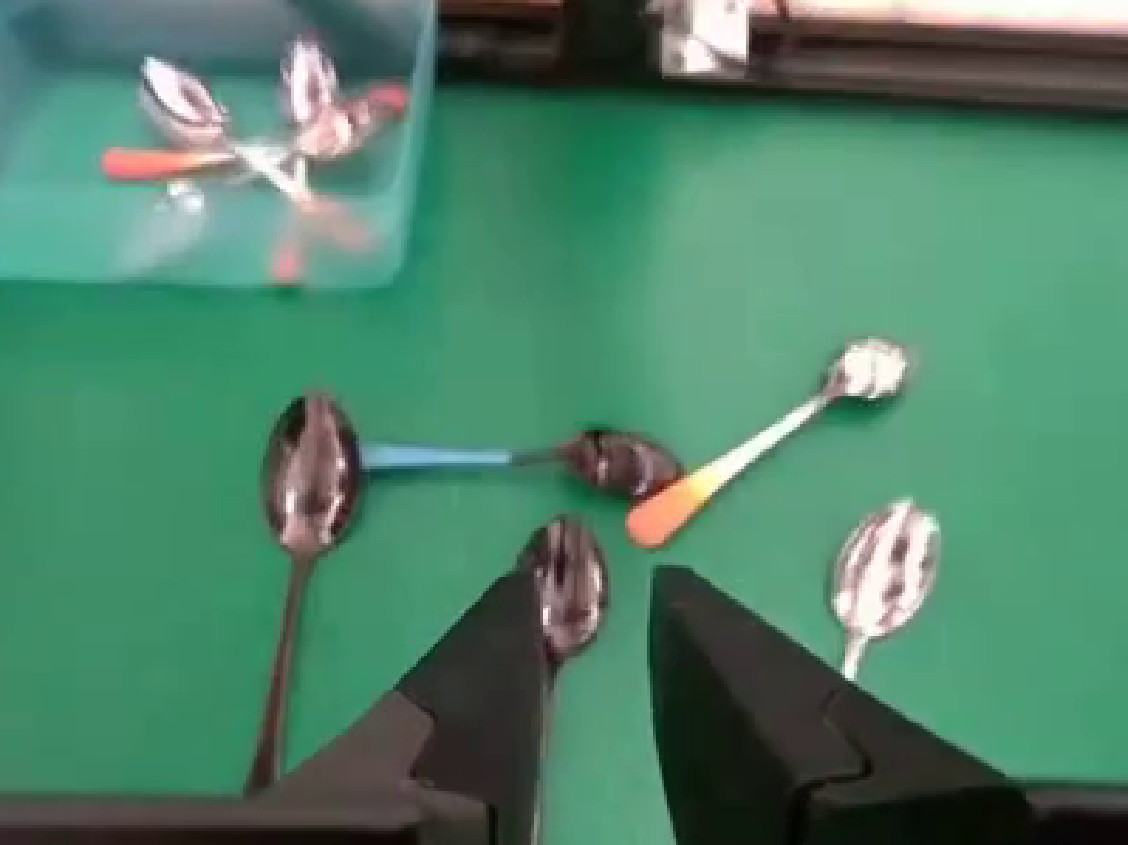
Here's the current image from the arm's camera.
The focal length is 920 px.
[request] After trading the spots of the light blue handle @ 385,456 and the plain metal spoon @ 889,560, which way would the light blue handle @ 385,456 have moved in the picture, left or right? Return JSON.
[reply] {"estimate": "right"}
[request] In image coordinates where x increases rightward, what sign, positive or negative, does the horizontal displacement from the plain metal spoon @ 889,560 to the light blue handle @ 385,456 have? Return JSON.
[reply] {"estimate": "negative"}
